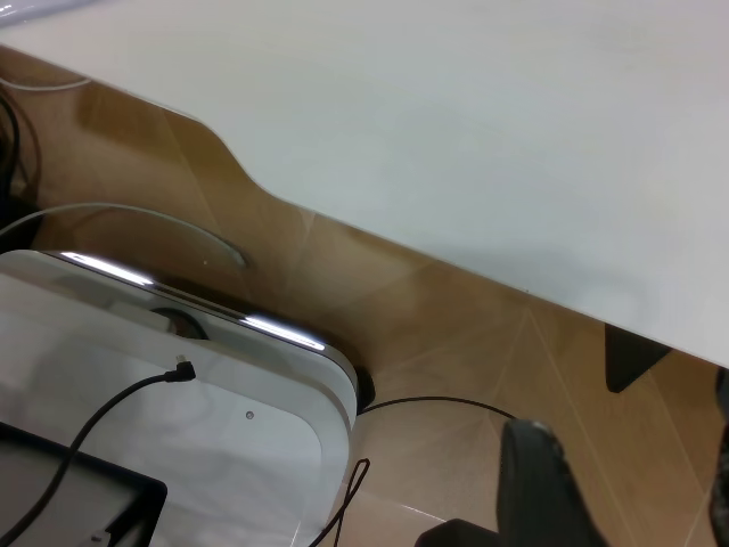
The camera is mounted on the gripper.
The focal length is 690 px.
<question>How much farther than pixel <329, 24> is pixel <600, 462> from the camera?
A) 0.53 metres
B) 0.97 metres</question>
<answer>B) 0.97 metres</answer>
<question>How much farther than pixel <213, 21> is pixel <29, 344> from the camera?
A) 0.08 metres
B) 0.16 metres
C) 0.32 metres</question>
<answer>C) 0.32 metres</answer>
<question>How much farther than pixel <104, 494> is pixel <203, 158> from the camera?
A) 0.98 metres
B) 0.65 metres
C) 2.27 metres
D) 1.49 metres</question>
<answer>B) 0.65 metres</answer>
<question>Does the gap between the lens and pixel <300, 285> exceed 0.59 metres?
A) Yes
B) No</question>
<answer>A) Yes</answer>
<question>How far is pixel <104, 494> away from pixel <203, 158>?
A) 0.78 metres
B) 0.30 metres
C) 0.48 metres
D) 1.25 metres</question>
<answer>A) 0.78 metres</answer>
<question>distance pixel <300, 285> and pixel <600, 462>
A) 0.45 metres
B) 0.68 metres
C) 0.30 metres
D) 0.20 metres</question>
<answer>B) 0.68 metres</answer>
